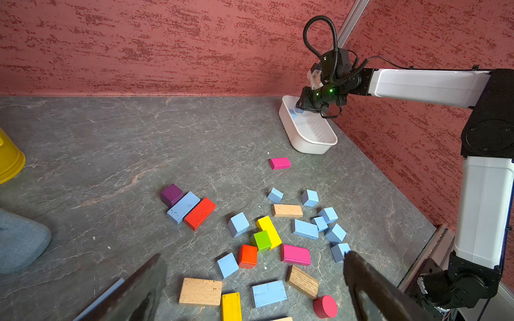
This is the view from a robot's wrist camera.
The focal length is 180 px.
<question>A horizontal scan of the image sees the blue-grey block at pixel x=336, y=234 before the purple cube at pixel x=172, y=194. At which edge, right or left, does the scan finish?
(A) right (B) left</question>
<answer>B</answer>
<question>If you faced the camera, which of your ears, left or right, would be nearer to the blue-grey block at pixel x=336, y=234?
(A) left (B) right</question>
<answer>A</answer>
